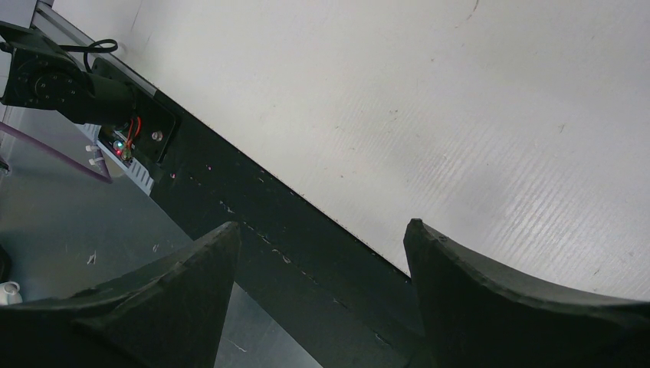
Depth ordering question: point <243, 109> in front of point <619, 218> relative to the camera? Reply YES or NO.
NO
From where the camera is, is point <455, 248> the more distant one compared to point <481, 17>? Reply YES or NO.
NO
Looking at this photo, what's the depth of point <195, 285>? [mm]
99
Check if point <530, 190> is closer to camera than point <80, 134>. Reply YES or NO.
YES
